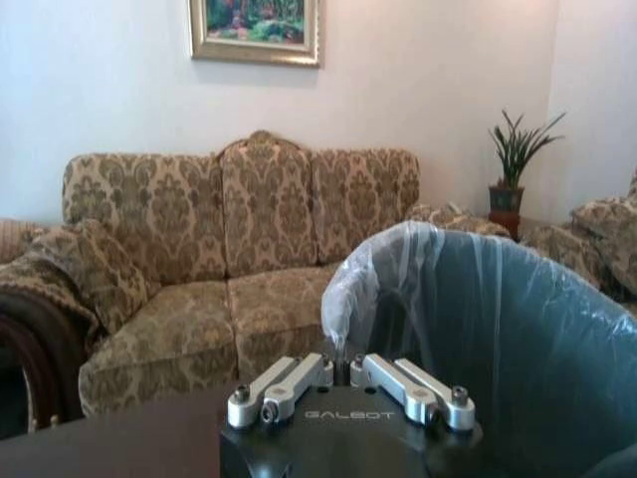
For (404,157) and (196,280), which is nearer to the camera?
(196,280)

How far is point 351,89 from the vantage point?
2329mm

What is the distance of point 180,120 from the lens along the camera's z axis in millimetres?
1993

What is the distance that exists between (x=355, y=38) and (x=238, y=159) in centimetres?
109.7

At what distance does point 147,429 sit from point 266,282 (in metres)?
0.940

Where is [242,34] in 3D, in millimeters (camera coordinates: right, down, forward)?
(-505, -969, 2047)

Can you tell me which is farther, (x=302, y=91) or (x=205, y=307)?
(x=302, y=91)

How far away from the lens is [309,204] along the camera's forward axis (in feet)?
6.572

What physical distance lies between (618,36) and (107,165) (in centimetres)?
364.4

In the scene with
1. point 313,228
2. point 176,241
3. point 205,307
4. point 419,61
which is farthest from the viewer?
point 419,61

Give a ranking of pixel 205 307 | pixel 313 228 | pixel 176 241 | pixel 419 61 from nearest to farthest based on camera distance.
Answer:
pixel 205 307, pixel 176 241, pixel 313 228, pixel 419 61

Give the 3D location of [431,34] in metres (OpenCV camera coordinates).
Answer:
(0.839, -1.174, 2.475)

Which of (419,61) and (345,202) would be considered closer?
(345,202)

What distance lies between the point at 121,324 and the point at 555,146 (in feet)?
11.556

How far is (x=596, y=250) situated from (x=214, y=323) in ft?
5.817

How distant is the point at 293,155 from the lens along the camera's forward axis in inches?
78.46

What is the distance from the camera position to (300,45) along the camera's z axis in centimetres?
217.5

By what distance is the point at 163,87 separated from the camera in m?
1.941

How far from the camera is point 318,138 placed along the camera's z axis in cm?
229.7

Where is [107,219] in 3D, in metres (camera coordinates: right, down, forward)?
(-1.085, -0.072, 1.632)

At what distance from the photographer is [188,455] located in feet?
2.373

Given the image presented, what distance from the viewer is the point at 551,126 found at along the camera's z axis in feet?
9.756

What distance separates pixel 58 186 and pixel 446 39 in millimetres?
2735
